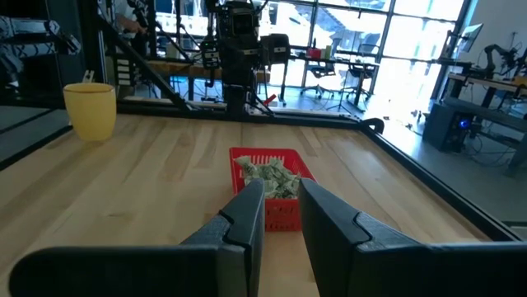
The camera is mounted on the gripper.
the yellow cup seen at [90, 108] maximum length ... 11.6 cm
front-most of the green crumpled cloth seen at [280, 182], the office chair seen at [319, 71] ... the green crumpled cloth
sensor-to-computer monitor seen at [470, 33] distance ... 334.6 cm
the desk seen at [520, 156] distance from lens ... 257.6 cm
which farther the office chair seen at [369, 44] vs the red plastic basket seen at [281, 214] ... the office chair
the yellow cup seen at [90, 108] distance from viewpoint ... 49.4 cm
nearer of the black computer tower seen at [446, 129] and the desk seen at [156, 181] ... the desk
